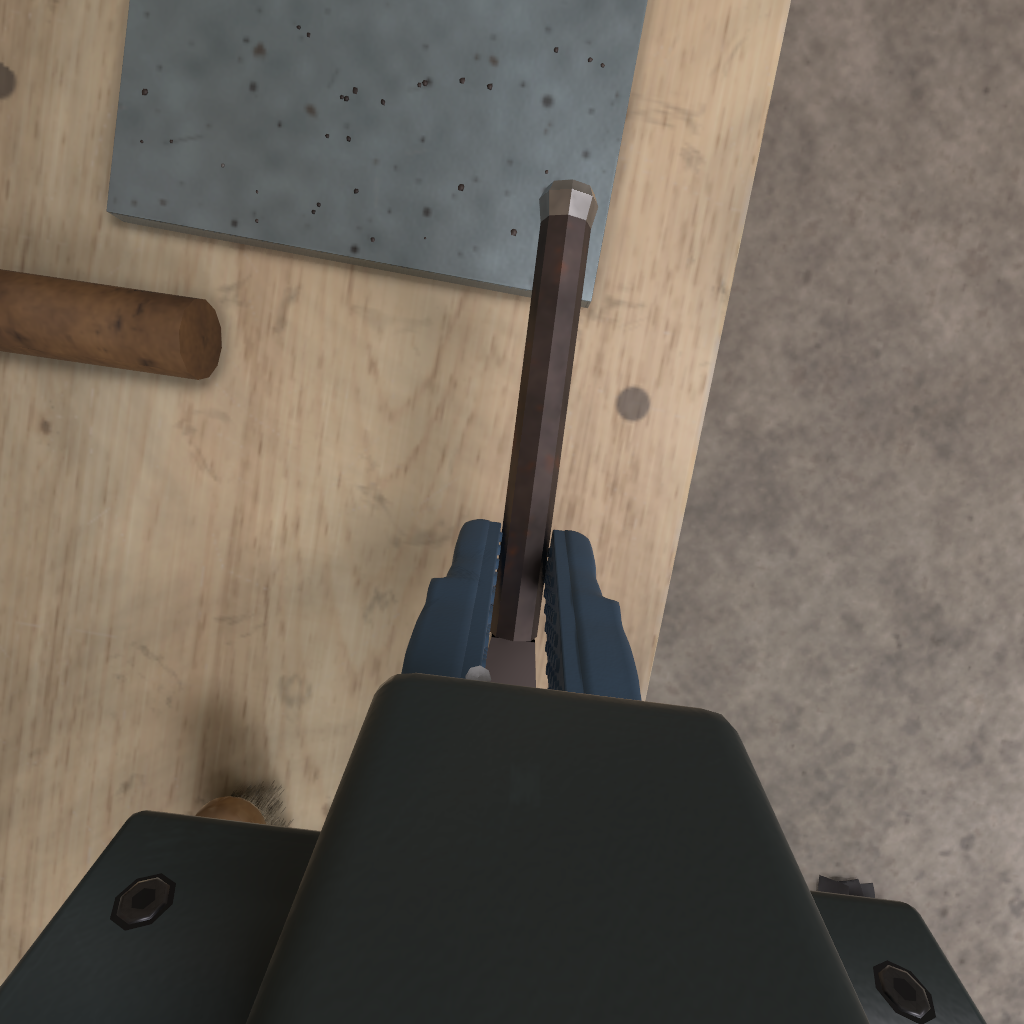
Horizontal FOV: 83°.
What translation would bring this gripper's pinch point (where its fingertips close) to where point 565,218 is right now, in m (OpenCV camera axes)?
(0.011, -0.089, -0.017)

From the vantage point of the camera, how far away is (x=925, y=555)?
115.4 centimetres

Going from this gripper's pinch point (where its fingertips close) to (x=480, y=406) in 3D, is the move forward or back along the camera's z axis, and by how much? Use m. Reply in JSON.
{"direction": "forward", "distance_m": 0.068}

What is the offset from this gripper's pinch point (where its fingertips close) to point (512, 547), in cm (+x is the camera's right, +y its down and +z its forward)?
(-0.3, -0.2, -0.9)

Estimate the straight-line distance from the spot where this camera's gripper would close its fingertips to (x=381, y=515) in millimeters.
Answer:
93

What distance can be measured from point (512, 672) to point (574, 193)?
0.131 metres

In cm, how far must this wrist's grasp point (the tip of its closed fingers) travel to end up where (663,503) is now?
9.5

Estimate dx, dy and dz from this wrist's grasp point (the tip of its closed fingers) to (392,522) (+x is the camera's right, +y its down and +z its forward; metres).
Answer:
(-0.054, -0.007, 0.073)

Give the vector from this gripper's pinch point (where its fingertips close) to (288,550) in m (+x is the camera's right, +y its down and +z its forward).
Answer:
(-0.098, 0.005, 0.074)

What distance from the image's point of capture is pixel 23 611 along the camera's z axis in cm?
24.4

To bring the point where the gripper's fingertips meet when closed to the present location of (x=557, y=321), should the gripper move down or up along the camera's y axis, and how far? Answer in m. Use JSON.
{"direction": "up", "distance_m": 0.063}

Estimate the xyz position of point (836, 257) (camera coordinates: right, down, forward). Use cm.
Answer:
(62.5, -49.0, 110.1)

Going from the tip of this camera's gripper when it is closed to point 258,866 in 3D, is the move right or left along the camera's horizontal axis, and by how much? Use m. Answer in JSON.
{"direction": "left", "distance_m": 0.027}

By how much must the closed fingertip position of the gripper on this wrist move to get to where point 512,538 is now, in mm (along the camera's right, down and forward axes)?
(-3, -4, -9)

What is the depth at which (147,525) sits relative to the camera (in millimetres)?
241

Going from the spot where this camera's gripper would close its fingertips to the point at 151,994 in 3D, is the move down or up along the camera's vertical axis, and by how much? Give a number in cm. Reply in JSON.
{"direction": "down", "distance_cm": 2.5}

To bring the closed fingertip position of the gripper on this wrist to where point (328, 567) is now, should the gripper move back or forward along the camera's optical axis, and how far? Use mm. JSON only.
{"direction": "forward", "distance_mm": 74}

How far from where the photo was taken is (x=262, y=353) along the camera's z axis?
234 mm
